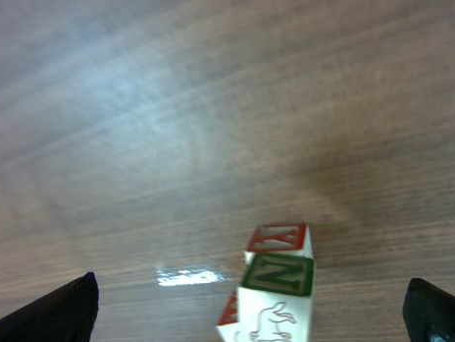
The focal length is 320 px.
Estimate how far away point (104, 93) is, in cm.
18.9
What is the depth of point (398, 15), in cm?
14.1
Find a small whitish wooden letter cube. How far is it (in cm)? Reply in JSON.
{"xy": [277, 284], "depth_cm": 13.5}
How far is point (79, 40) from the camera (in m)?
0.18
